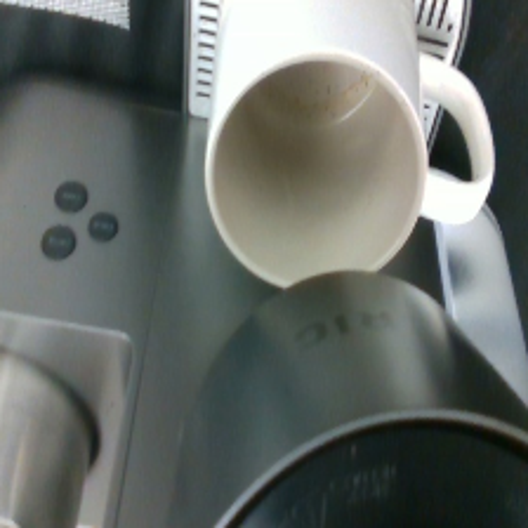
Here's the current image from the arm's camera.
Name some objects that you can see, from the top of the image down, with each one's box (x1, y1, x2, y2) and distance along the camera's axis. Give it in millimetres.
white mug: [205, 0, 495, 288], 323 mm
metal cylinder: [170, 273, 528, 528], 116 mm
metal cylinder: [0, 351, 97, 528], 283 mm

